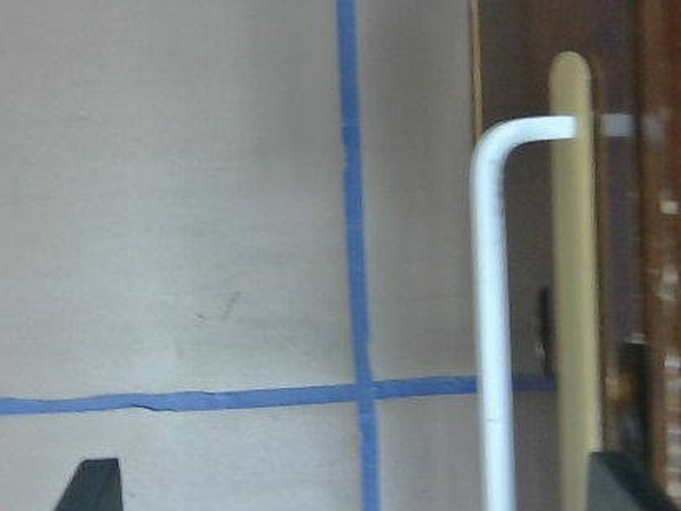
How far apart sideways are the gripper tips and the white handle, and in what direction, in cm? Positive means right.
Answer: 6.2
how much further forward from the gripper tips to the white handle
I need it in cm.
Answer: 11.7
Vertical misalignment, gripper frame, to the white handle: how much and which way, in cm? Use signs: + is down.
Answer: -6.6
